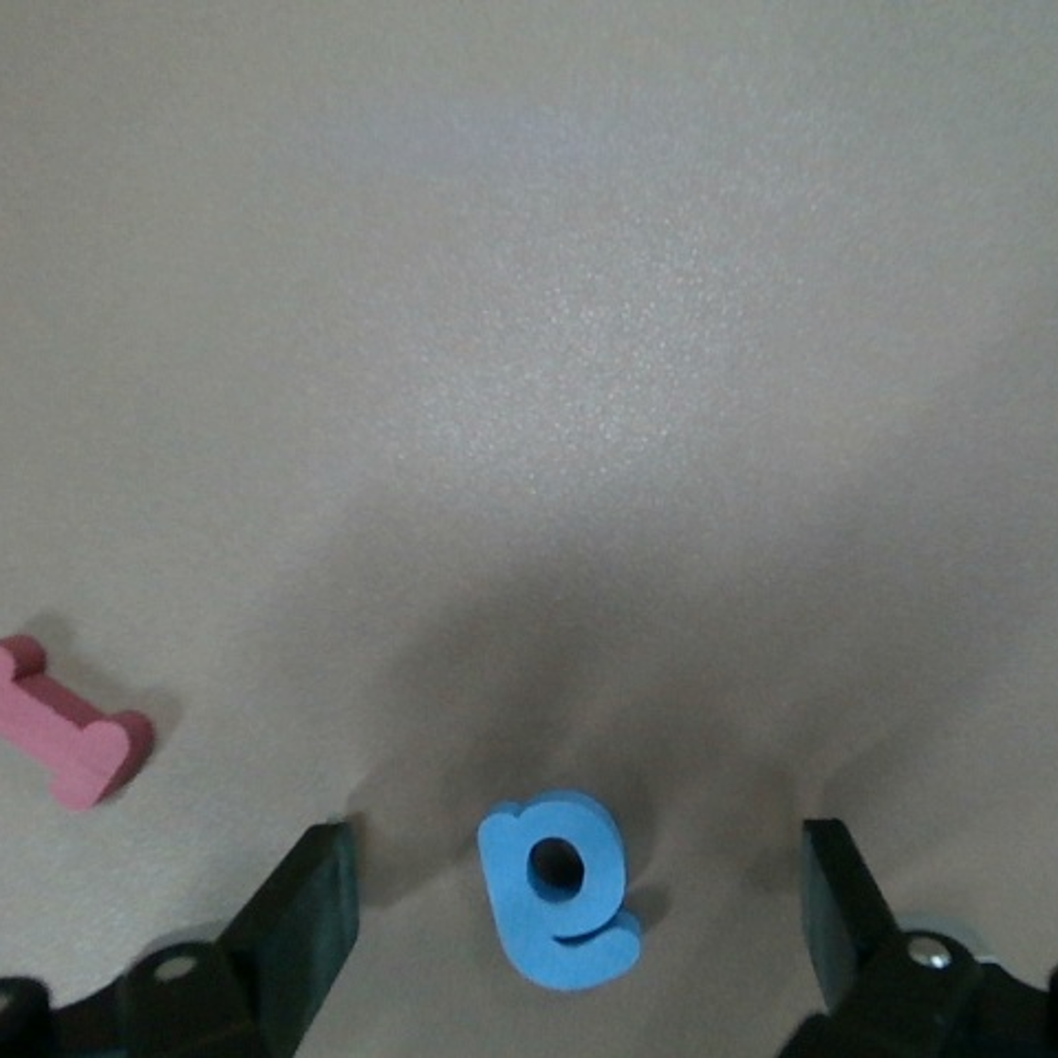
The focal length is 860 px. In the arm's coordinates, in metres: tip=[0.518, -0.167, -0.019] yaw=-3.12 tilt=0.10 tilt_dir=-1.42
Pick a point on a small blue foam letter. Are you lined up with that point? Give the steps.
Small blue foam letter: at (556, 891)
Spot straight below the gripper: (579, 842)
Error right in the picture ≈ -0.003 m
Error up in the picture ≈ -0.004 m
Picture right, in the arm's axes = (cos(yaw), sin(yaw)) = (cos(-3.12), sin(-3.12)) = (-1.000, -0.022)
Picture up, in the arm's axes = (-sin(yaw), cos(yaw)) = (0.022, -1.000)
Move = error right × picture right + error up × picture up = -0.003 × (-1.000, -0.022) + (-0.004) × (0.022, -1.000) = (0.003, 0.004) m
Goal = tip + move = (0.518, -0.167) + (0.003, 0.004) = (0.521, -0.163) m
Distance to move = √(0.003² + 0.004²) = 0.005 m
Lined up (within 0.02 m)? 0.005 < 0.02, so yes
